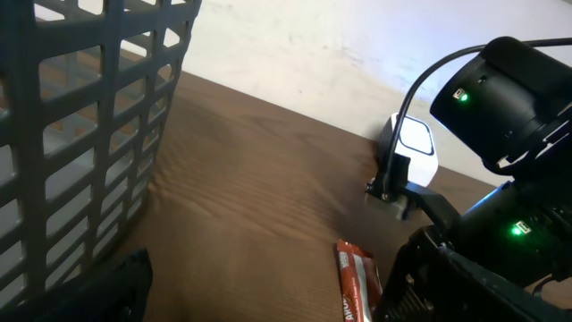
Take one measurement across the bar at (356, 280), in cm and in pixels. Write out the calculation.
True span: about 4.0 cm
Edge pixels: (340, 282), (377, 278)
Span in the image = sqrt((377 - 340)^2 + (282 - 278)^2) = 37 px
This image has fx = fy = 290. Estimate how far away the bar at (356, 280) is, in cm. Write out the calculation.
Depth = focal length * true span / span in the image = 290 * 4.0 / 37 = 31.4 cm
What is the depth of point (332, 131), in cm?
59.9
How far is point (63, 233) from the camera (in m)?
0.14
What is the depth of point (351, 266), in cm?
30.2
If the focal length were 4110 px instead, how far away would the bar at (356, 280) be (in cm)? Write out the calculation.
Depth = focal length * true span / span in the image = 4110 * 4.0 / 37 = 444.3 cm
